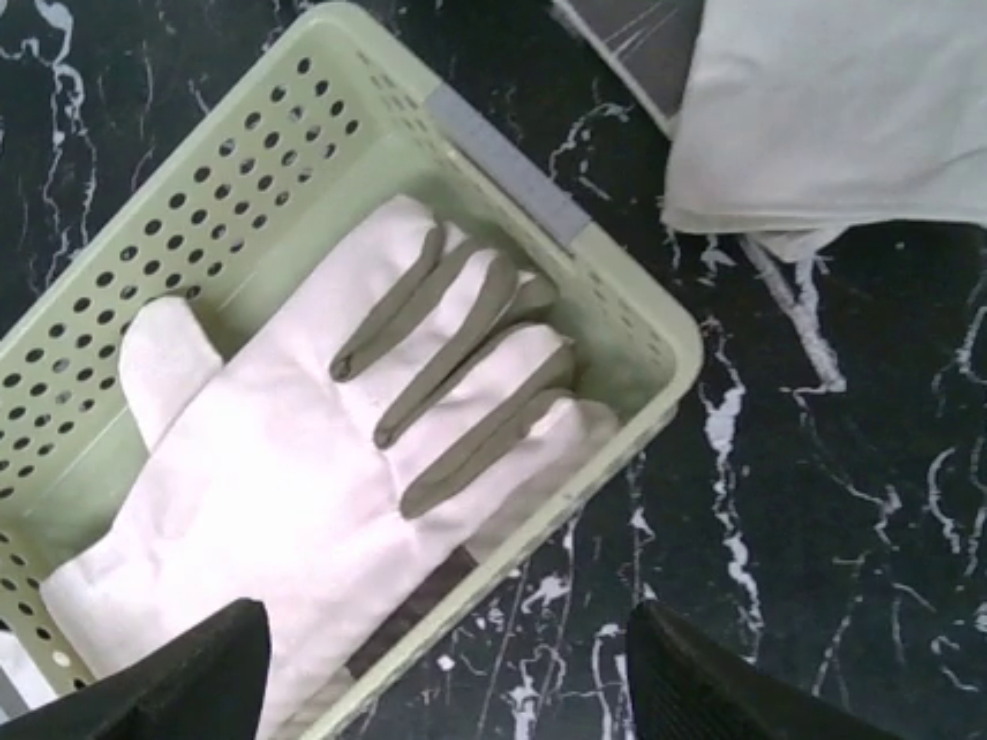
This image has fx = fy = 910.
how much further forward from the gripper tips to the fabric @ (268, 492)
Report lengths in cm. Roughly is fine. 17
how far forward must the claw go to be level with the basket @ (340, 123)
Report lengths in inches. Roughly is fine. 12
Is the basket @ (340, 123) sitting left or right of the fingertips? left
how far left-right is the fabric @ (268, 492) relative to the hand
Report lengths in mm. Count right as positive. -82
